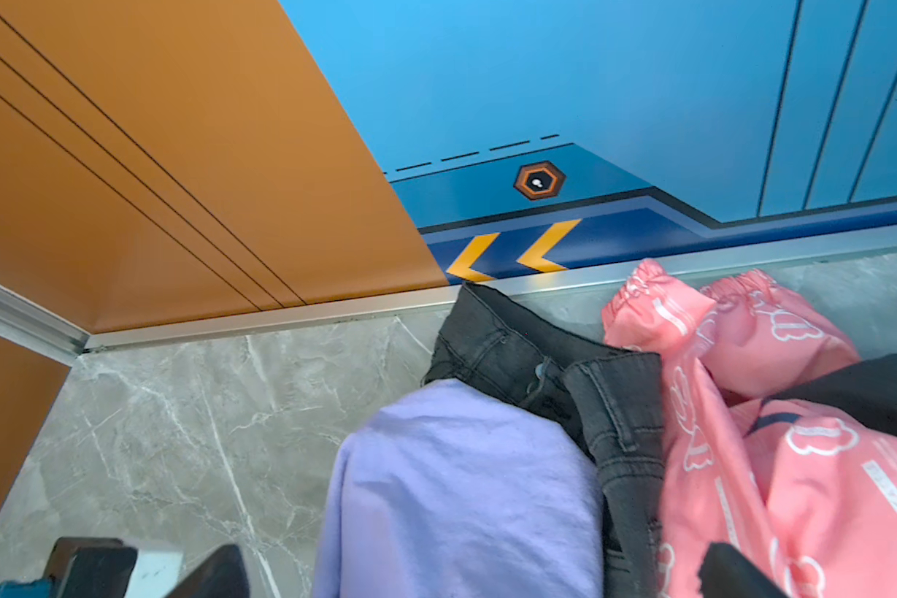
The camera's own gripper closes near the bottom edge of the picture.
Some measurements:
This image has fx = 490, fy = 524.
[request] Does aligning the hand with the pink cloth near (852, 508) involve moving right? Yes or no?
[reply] yes
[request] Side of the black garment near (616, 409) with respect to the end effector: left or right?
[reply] right
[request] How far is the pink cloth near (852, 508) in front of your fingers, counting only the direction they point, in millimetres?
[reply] approximately 93 millimetres
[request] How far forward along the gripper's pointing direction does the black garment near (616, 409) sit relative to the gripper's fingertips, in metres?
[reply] approximately 0.187 metres
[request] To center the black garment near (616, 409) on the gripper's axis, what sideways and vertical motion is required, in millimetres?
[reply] right 94 millimetres, down 120 millimetres
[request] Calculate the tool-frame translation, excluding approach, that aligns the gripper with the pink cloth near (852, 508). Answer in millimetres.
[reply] right 172 millimetres, down 95 millimetres
